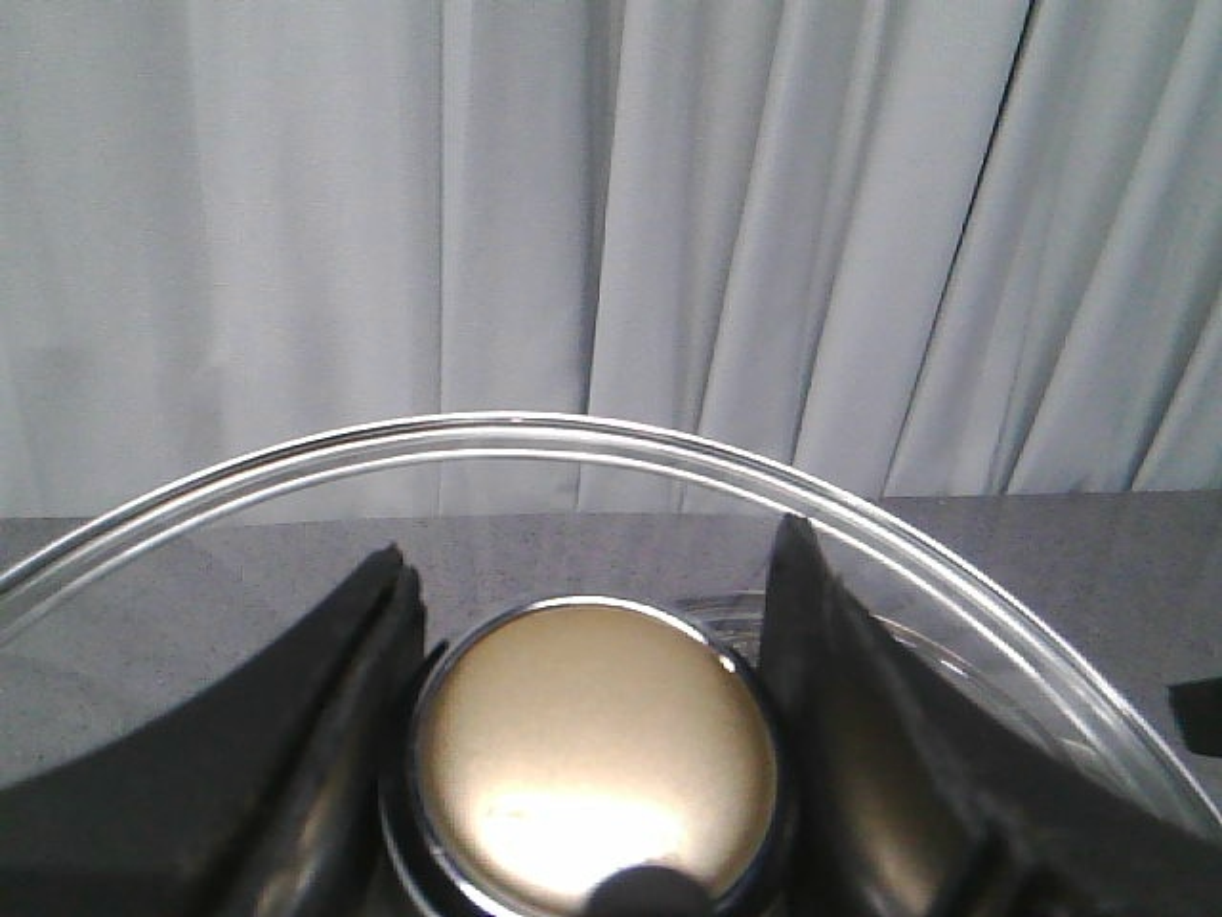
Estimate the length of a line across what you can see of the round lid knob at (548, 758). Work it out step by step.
Actual span ≈ 3.7 cm
Endpoints: (417, 774), (770, 732)
Apparent span = √((770 − 417)² + (774 − 732)²) = 355 px
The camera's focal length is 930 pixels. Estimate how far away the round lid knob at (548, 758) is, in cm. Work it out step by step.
Distance from the camera = focal length × actual span ÷ apparent span = 930 × 3.7 ÷ 355 = 9.7 cm
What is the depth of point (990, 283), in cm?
77.0
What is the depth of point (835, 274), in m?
0.757
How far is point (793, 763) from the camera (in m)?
0.100
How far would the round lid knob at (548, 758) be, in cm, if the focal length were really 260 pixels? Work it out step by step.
Distance from the camera = focal length × actual span ÷ apparent span = 260 × 3.7 ÷ 355 = 2.7 cm
